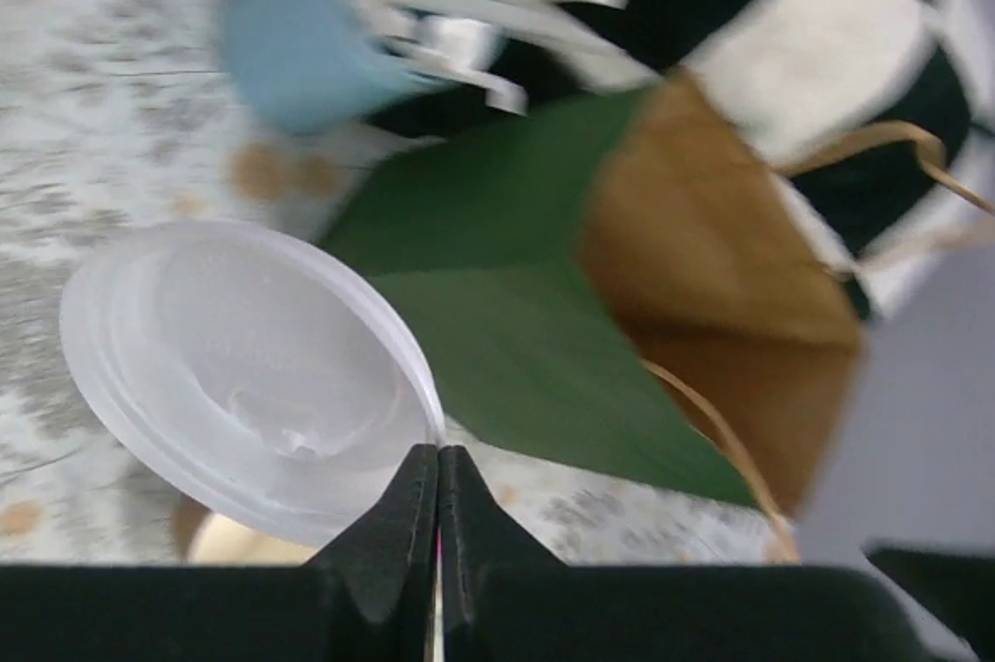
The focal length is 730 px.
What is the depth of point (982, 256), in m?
0.839
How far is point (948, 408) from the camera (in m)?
0.837
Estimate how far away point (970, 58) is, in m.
0.584
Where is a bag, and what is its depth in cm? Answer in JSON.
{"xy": [636, 368], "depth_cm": 30.8}
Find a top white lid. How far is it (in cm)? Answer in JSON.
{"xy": [246, 359], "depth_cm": 18.0}
